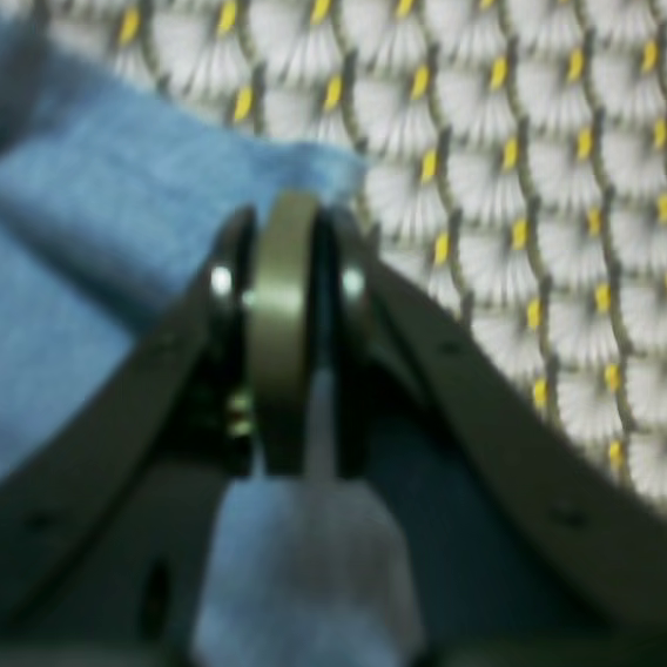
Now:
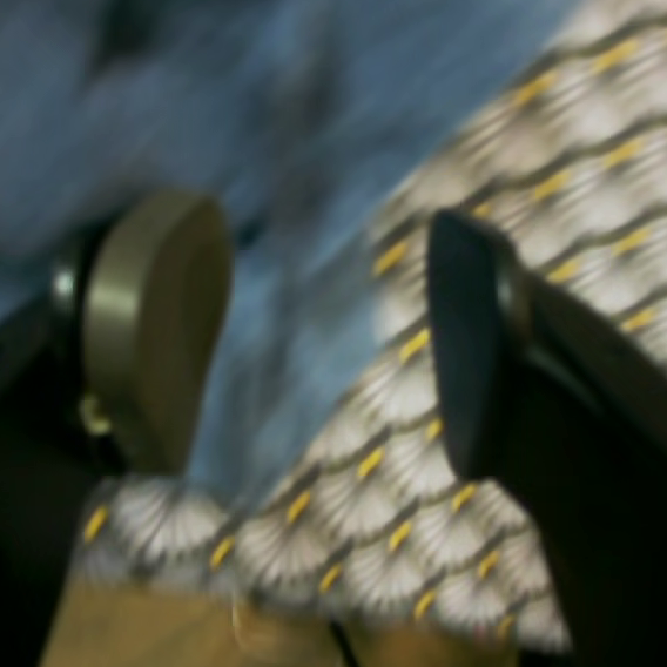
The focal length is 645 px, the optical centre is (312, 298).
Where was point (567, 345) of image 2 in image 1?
on the gripper
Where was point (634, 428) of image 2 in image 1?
on the gripper
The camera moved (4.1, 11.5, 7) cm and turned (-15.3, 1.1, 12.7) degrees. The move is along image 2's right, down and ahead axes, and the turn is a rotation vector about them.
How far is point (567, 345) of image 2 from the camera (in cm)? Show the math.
In image 1: it moves with the camera, so can't triangulate
Estimated depth ≈ 7.8 cm
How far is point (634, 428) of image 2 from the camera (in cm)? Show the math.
In image 1: it moves with the camera, so can't triangulate
Estimated depth ≈ 6.7 cm
